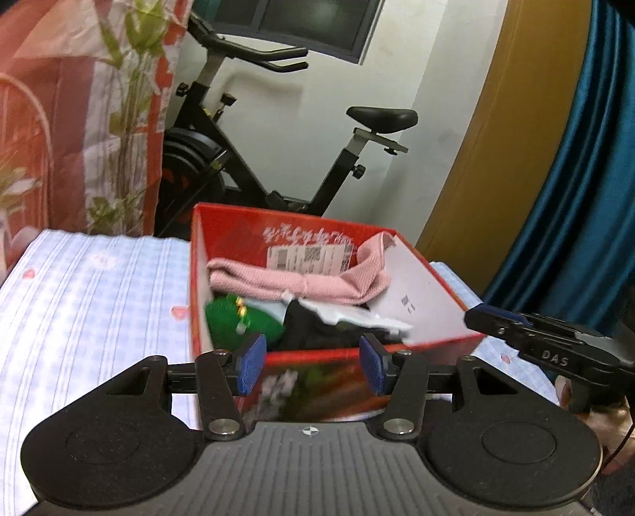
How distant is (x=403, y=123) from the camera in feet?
2.743

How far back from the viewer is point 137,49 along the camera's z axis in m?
0.460

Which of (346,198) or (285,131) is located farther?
(346,198)

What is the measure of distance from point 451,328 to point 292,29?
54.29 inches

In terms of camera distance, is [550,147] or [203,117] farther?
[203,117]

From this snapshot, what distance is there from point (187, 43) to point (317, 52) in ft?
1.752

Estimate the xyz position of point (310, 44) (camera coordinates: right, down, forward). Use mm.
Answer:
(-5, -995, 1039)

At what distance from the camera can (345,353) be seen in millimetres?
213

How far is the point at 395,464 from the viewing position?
0.047 meters

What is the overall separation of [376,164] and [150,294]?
1164 millimetres

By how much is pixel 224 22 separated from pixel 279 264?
4.318 ft

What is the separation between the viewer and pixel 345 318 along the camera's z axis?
11.99 inches

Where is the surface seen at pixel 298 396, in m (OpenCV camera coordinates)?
(-0.011, 0.104, 0.227)

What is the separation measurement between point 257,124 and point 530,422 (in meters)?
1.314

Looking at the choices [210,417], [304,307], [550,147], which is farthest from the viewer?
[550,147]

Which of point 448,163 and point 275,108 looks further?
point 275,108

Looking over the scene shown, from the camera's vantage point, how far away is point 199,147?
0.919 m

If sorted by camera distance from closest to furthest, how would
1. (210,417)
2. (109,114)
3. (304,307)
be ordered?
(210,417) < (304,307) < (109,114)

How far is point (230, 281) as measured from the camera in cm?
34.8

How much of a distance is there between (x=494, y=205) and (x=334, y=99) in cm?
78.9

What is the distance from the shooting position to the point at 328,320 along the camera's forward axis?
0.288 m

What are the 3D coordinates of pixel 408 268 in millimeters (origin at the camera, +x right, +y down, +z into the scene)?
(141, -2, 416)

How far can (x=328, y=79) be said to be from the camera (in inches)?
41.90
